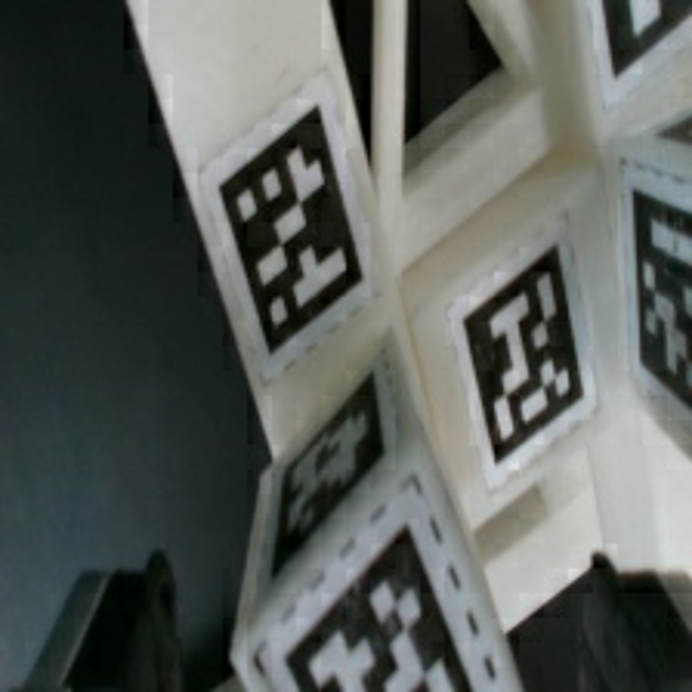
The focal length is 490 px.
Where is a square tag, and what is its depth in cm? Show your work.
Location: (288, 220)
Edges: (223, 246), (361, 209)
Span in pixels = √((361 - 223)² + (246 - 209)²) = 143 px
True span ≈ 2.6 cm
Distance from the camera = focal length · true span / span in pixels = 490 · 2.6 / 143 = 8.9 cm
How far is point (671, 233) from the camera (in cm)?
8.2
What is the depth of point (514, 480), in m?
0.10
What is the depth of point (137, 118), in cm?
17.7
